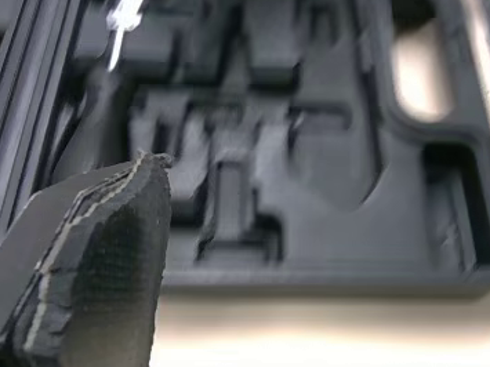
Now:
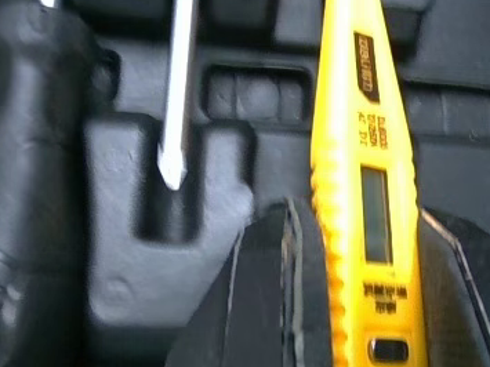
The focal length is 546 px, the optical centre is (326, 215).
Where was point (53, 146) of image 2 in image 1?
[112, 125]
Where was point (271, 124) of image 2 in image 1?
[222, 124]
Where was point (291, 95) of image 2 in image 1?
[229, 114]
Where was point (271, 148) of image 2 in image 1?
[220, 134]
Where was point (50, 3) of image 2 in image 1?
[113, 70]
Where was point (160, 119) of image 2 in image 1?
[163, 120]
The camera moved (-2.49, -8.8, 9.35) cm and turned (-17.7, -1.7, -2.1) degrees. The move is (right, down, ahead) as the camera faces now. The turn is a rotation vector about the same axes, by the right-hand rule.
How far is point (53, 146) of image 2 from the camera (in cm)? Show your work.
In image 1: (112, 125)
Lens distortion: small
Without the rotation = (112, 125) rotated by (17.7, 1.7, 2.1) degrees = (115, -70)
Parallax in y = -70 - 146 = -216 px
Pixels from centre = -70 - 215 = -285 px
Depth = (focal length · move down - pixels from centre · move ahead) / parallax = (546 · (-8.8) - (-285) · 9.35) / (-216) = (-4804.8 - (-2664.75)) / (-216) = -2140.05 / (-216) = 9.9 cm
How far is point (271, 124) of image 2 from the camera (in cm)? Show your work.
In image 1: (222, 124)
Lens distortion: small
Without the rotation = (222, 124) rotated by (17.7, 1.7, 2.1) degrees = (235, -68)
Parallax in y = -68 - 124 = -192 px
Pixels from centre = -68 - 215 = -283 px
Depth = (focal length · move down - pixels from centre · move ahead) / parallax = (546 · (-8.8) - (-283) · 9.35) / (-192) = (-4804.8 - (-2646.05)) / (-192) = -2158.75 / (-192) = 11.2 cm
